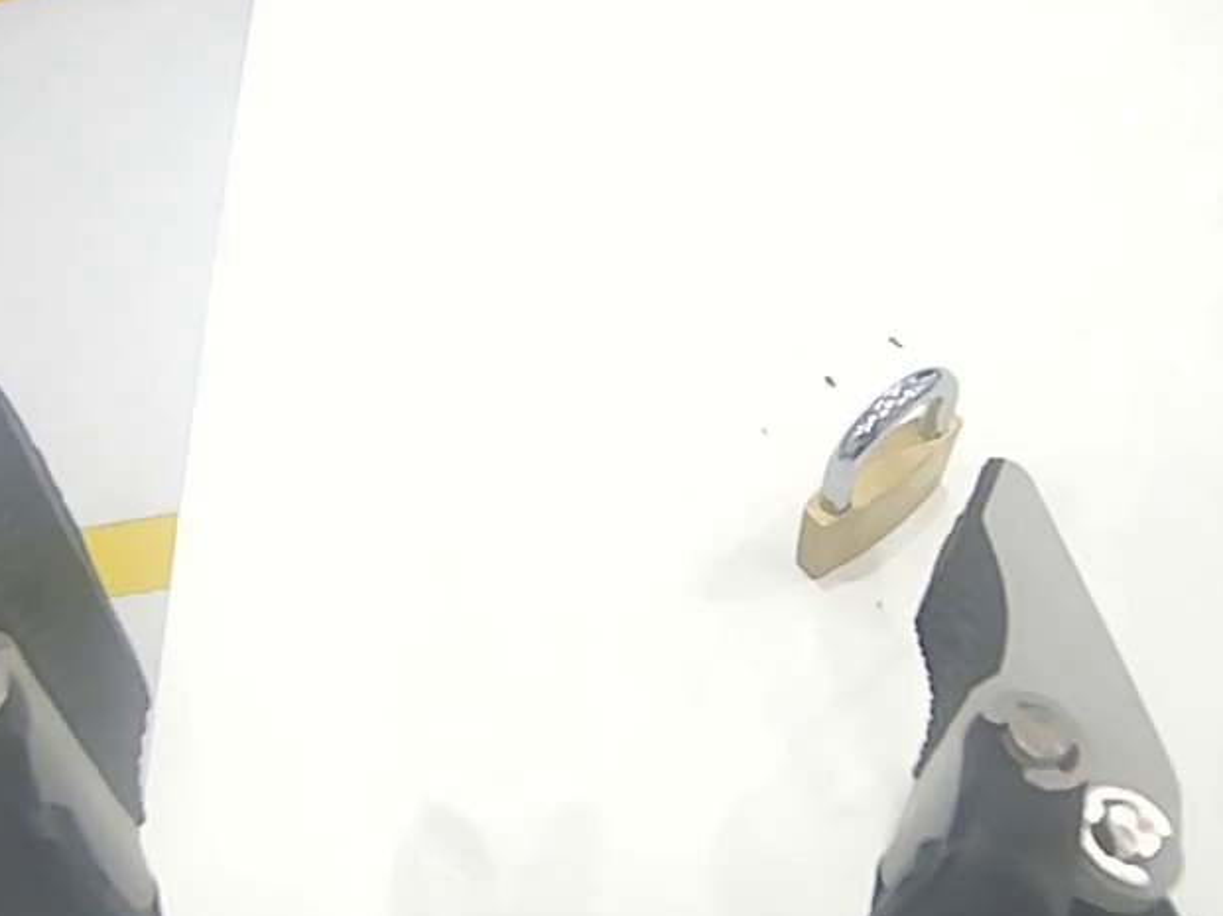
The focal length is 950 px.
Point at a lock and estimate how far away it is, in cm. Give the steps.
Pixel: (893, 456)
Opposite edges: (797, 551), (957, 391)
Size in the image = sqrt((957 - 797)^2 + (551 - 391)^2) = 226 px
True size: about 5.1 cm
Depth = focal length * true size / size in the image = 950 * 5.1 / 226 = 21.4 cm
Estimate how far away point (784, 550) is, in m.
0.248
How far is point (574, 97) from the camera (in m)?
0.357
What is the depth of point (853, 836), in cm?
21.0
